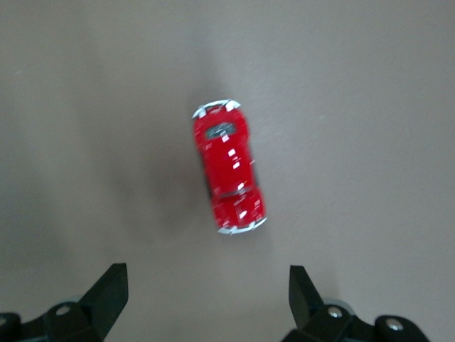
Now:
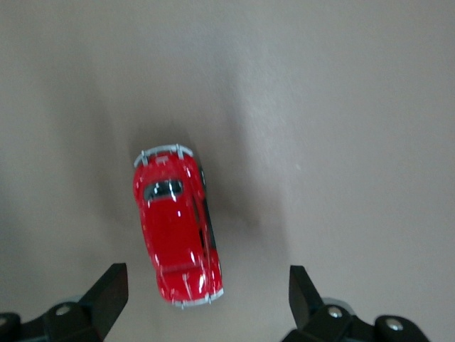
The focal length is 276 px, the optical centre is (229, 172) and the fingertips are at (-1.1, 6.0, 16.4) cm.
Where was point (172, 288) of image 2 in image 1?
[225, 215]
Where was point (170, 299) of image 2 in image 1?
[222, 225]
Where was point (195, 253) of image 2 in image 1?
[245, 183]
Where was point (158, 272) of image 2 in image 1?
[215, 200]
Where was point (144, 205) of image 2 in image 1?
[203, 147]
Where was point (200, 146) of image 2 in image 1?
[245, 101]
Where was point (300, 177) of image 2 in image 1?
[323, 125]
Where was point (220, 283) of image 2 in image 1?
[262, 212]
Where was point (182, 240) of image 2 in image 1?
[234, 172]
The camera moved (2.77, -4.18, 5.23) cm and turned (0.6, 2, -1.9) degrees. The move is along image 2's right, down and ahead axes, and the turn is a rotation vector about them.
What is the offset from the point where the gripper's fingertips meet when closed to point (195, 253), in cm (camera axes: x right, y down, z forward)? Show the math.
Match in image 1: (245, 183)
Lens distortion: small
Without the rotation = (245, 183) rotated by (-0.6, -2, 1.9) degrees = (235, 186)
Parallax in y = 186 - 253 = -67 px
Pixels from centre = 186 - 172 = 14 px
Depth = (focal length * move down - pixels from centre * move ahead) / parallax = (276 * (-4.18) - 14 * 5.23) / (-67) = (-1153.68 - 73.22) / (-67) = -1226.9 / (-67) = 18.3 cm
Right of the camera = (x - centre x) * depth / focal length = (195 - 229) * 18.3 / 276 = -2.3 cm
Down from the camera = (y - centre y) * depth / focal length = (253 - 172) * 18.3 / 276 = 5.4 cm
From the fingertips = (right, down, depth) - fingertips = (-2.3, 5.4, 18.3) - (-1.1, 6.0, 16.4) = (-1.2, -0.6, 1.9) cm
Between the fingers? no
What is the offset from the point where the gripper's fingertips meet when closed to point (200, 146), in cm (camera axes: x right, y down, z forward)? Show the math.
Match in image 1: (245, 101)
Lens distortion: small
Without the rotation = (245, 101) rotated by (-0.6, -2, 1.9) degrees = (238, 105)
Parallax in y = 105 - 146 = -41 px
Pixels from centre = 105 - 172 = -67 px
Depth = (focal length * move down - pixels from centre * move ahead) / parallax = (276 * (-4.18) - (-67) * 5.23) / (-41) = (-1153.68 - (-350.41)) / (-41) = -803.27 / (-41) = 19.6 cm
Right of the camera = (x - centre x) * depth / focal length = (200 - 229) * 19.6 / 276 = -2.1 cm
Down from the camera = (y - centre y) * depth / focal length = (146 - 172) * 19.6 / 276 = -1.8 cm
From the fingertips = (right, down, depth) - fingertips = (-2.1, -1.8, 19.6) - (-1.1, 6.0, 16.4) = (-1.0, -7.8, 3.2) cm
Between the fingers? no
